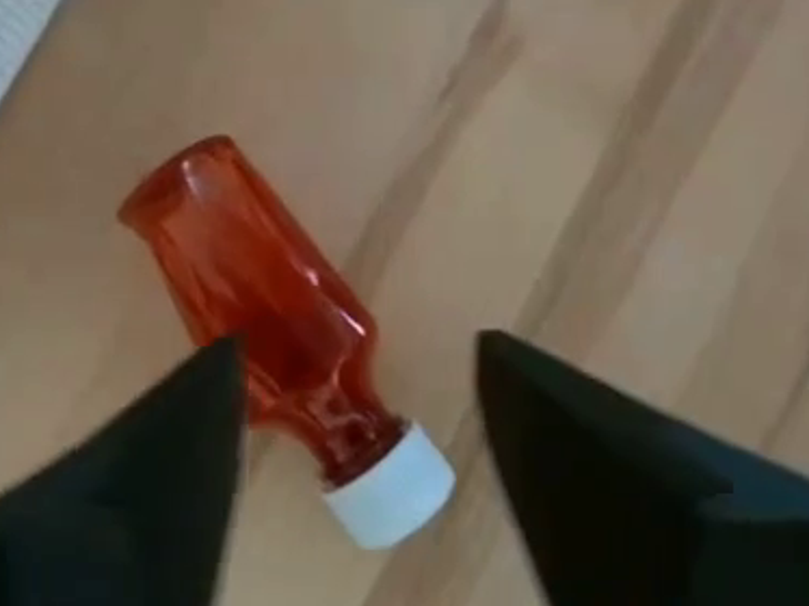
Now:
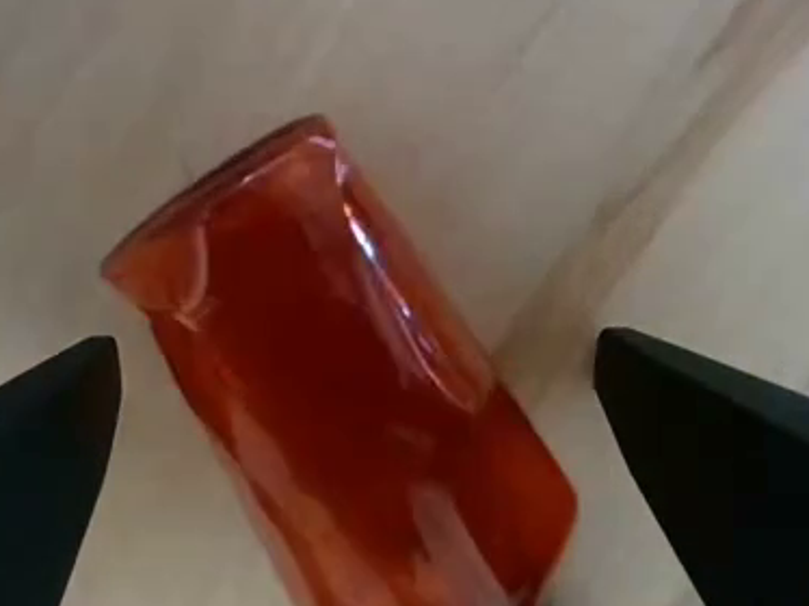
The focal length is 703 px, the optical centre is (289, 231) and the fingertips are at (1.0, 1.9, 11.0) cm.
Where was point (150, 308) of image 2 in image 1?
[145, 234]
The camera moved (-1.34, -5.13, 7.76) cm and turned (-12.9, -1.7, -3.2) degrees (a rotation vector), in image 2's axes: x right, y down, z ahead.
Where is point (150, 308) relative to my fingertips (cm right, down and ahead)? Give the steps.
Match in image 1: (145, 234)
Lens distortion: small
Corrected for the turn = (145, 234) rotated by (12.9, 1.7, 3.2) degrees = (168, 66)
Disparity in y = 66 − 308 = -242 px
Pixels from centre = 66 − 231 = -165 px
Depth = (focal length × move down − pixels from centre × move ahead) / disparity = (703 × (-5.13) − (-165) × 7.76) / (-242) = (-3606.39 − (-1280.4)) / (-242) = -2325.99 / (-242) = 9.6 cm
Right of the camera = (x − centre x) × depth / focal length = (150 − 289) × 9.6 / 703 = -1.9 cm
Down from the camera = (y − centre y) × depth / focal length = (308 − 231) × 9.6 / 703 = 1.1 cm
Offset = (right, down, depth) − fingertips = (-1.9, 1.1, 9.6) − (1.0, 1.9, 11.0) = (-2.9, -0.8, -1.4) cm
Would closing now pinch that exact spot? maybe
